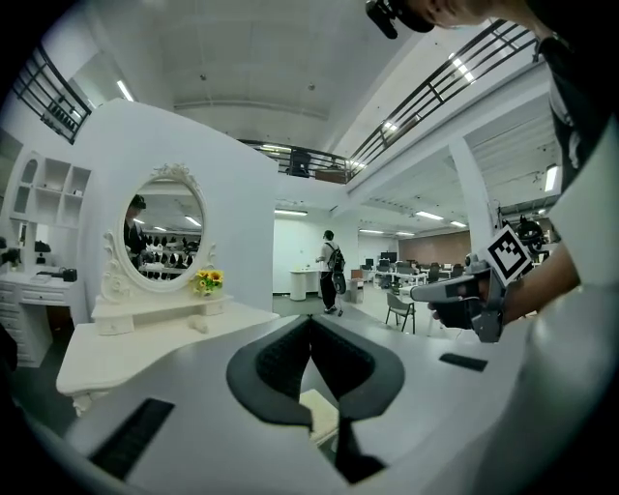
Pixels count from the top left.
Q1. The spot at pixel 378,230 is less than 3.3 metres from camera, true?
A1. No.

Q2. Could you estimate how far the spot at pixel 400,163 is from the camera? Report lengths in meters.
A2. 1.88 metres.

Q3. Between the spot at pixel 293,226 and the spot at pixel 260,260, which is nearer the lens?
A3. The spot at pixel 260,260.

